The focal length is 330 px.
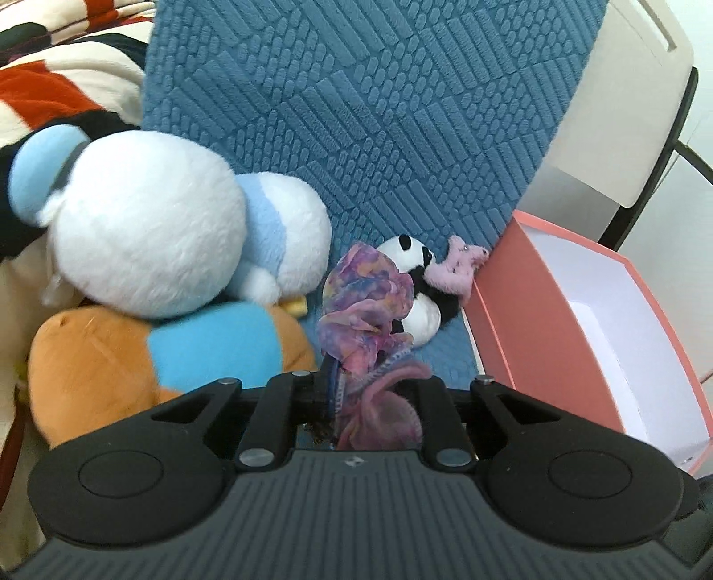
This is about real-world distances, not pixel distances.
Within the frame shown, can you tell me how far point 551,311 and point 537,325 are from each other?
0.018m

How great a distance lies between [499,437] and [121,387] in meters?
0.181

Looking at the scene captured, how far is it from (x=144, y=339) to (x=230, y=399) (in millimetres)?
123

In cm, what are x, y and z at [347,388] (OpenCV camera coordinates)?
(-0.4, 3.1, 10.3)

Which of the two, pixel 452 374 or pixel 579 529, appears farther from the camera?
pixel 452 374

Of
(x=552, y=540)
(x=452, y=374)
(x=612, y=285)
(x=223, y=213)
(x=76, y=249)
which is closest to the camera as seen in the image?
(x=552, y=540)

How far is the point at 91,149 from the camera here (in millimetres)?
129

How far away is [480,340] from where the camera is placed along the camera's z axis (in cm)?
33.5

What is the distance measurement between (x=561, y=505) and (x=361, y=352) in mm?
78

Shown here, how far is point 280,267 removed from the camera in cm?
24.3

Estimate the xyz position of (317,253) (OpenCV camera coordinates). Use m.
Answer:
(-0.033, -0.028, 0.257)

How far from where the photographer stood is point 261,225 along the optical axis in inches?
9.09

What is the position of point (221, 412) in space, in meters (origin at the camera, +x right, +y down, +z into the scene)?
(-0.036, 0.031, 0.077)

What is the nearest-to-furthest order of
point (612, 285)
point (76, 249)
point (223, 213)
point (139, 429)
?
1. point (139, 429)
2. point (76, 249)
3. point (223, 213)
4. point (612, 285)

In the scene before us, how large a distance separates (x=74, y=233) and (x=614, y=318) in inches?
25.23

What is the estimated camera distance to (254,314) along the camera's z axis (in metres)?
0.209

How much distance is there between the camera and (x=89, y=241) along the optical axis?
0.126 metres

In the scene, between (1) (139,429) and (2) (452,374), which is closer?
(1) (139,429)

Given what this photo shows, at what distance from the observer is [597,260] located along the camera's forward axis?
0.421 metres

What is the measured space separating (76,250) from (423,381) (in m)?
0.172

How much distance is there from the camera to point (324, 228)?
0.260 metres

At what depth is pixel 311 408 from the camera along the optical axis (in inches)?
3.80

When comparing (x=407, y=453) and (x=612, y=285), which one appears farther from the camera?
(x=612, y=285)
